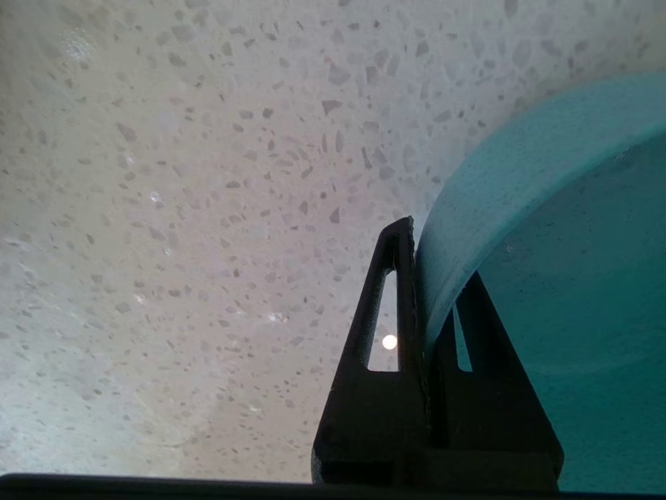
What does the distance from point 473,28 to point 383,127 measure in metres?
0.033

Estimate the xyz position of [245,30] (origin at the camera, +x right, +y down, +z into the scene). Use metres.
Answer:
(-0.021, -0.054, 0.113)

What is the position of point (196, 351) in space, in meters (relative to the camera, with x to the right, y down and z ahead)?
(-0.048, 0.036, 0.164)

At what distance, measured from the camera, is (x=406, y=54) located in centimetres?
11.4

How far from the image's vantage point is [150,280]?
0.492ft

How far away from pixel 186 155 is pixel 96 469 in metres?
0.148

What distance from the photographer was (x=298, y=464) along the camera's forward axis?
0.195 meters

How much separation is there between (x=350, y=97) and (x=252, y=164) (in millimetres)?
33

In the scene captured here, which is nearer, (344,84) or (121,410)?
(344,84)

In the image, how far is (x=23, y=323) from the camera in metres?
0.159

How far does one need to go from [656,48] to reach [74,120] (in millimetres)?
154

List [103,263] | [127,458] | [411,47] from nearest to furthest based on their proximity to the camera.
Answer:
[411,47]
[103,263]
[127,458]

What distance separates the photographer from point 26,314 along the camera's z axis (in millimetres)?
157

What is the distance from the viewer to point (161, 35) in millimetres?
115

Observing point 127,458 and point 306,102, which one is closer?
point 306,102

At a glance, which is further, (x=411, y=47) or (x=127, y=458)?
(x=127, y=458)

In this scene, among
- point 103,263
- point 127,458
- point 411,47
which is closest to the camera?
point 411,47

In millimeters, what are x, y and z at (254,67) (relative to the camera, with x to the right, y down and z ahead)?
(-20, -46, 117)

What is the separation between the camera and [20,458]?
7.60 inches

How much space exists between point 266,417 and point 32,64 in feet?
0.449

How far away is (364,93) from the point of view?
0.119 meters

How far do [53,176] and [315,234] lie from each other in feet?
0.247

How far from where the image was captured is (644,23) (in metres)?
0.107
